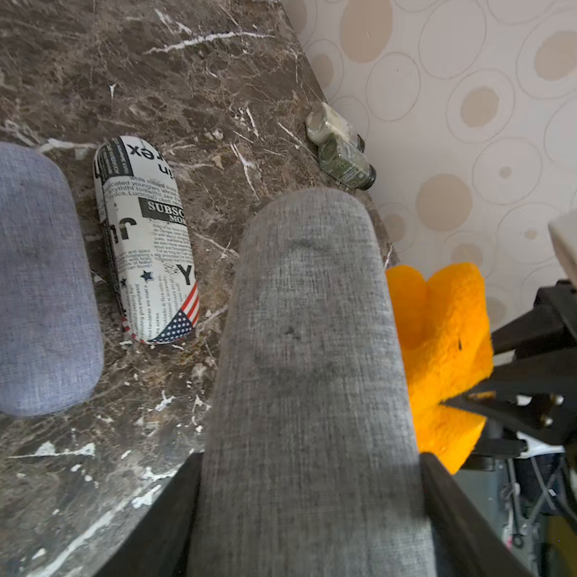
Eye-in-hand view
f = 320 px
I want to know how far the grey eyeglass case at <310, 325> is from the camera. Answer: I'd estimate 10.1 cm.
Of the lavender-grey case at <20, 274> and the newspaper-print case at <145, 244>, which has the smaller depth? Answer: It's the lavender-grey case.
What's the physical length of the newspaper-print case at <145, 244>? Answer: I'd guess 16.0 cm.
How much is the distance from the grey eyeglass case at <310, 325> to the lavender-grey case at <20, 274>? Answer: It comes to 18.7 cm.
